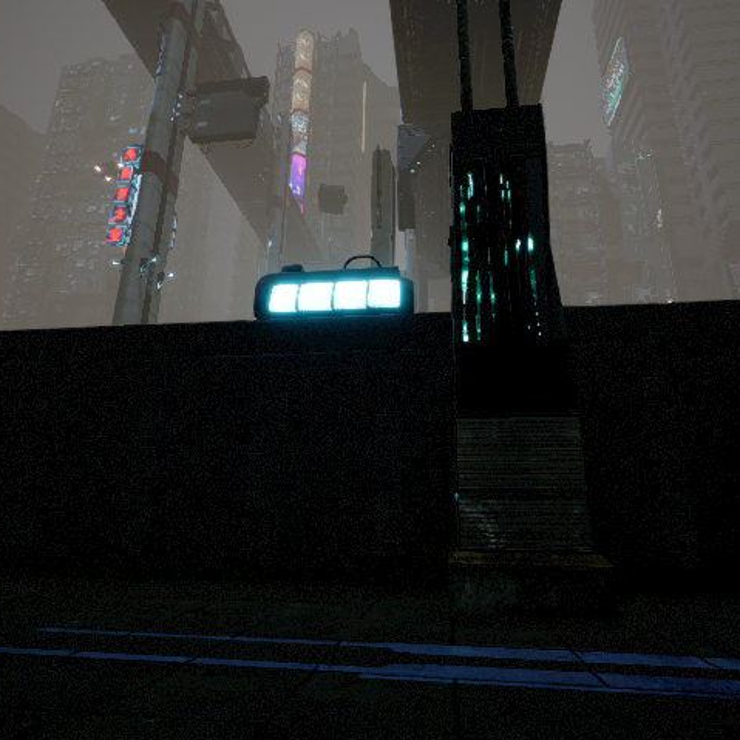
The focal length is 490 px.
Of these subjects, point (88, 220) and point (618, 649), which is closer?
point (618, 649)

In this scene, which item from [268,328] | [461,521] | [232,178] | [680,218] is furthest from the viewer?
[680,218]

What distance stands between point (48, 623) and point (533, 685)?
1968mm

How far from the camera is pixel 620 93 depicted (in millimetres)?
74935

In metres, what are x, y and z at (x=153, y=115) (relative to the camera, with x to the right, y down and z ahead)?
(-9.92, -11.72, 22.85)

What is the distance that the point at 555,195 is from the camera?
203ft

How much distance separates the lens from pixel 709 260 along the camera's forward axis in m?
59.1

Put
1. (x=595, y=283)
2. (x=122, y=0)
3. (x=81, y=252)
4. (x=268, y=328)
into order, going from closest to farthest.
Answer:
(x=268, y=328)
(x=122, y=0)
(x=595, y=283)
(x=81, y=252)

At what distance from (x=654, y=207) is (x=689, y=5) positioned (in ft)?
92.5

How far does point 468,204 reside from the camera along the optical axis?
3.42 meters

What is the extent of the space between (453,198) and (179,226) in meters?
80.8

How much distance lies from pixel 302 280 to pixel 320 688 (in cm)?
325

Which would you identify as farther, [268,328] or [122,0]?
[122,0]

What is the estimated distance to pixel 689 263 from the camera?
6097cm

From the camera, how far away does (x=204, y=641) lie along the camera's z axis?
182cm

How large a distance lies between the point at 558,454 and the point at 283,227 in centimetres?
3980

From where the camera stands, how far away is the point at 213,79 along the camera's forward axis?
3387cm

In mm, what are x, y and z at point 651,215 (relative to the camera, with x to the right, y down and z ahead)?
(35199, -19320, 61435)

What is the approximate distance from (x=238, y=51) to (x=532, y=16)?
86.4 feet

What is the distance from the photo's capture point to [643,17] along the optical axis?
7218 centimetres

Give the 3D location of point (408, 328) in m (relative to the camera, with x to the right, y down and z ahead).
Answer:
(0.30, -0.33, 3.86)

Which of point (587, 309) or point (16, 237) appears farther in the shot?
point (16, 237)

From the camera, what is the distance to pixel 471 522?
2.52m
